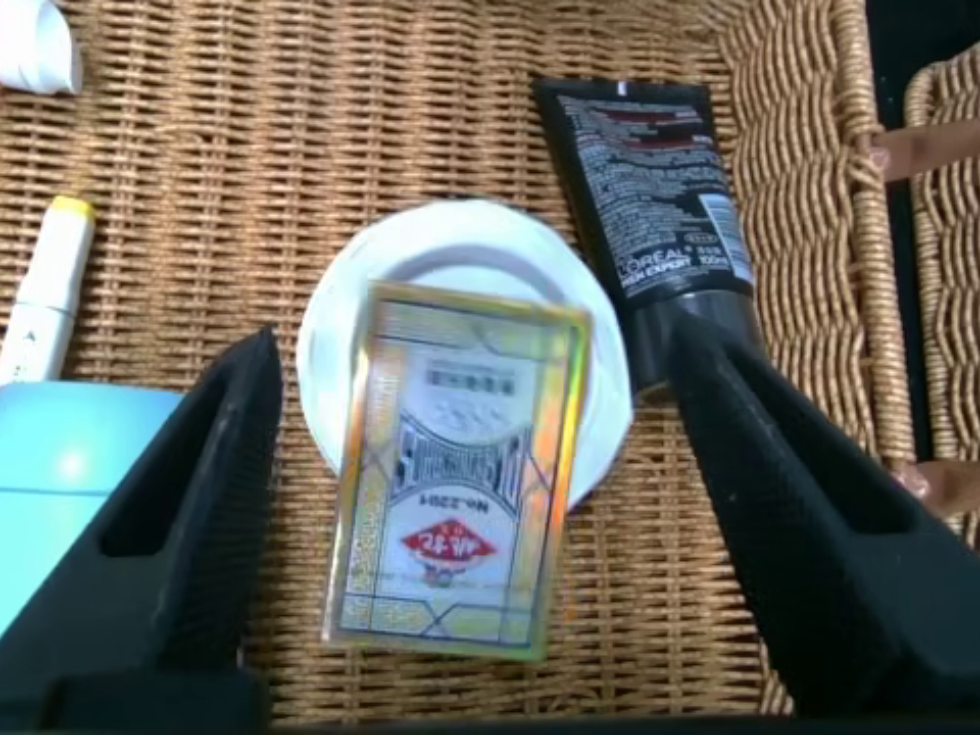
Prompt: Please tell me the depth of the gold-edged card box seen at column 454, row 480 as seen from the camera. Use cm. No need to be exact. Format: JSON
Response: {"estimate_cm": 18}

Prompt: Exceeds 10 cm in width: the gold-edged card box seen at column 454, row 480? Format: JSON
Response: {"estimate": false}

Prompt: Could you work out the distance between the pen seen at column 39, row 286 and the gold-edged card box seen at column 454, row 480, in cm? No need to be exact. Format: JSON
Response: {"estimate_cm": 14}

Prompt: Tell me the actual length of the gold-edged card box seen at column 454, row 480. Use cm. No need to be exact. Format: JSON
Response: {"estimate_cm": 10}

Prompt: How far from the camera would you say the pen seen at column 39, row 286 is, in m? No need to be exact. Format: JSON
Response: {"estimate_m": 0.20}

